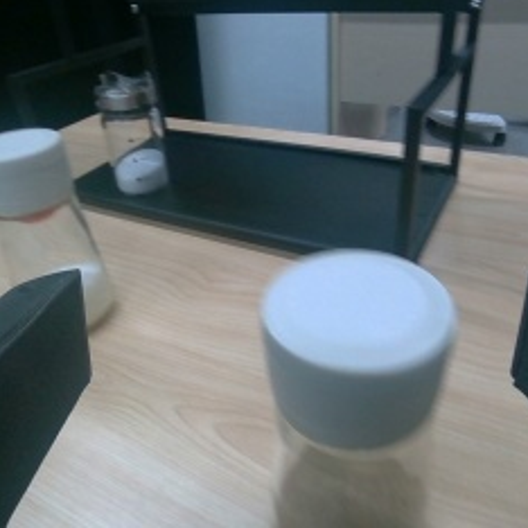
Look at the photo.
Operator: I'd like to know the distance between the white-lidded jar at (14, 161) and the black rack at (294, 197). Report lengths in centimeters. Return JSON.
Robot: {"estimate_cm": 26.5}
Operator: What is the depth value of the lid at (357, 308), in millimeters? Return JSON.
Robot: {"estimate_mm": 122}
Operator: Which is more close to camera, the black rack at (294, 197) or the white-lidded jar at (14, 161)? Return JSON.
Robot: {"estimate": "white-lidded jar"}
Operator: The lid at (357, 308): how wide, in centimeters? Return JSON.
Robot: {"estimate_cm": 4.2}
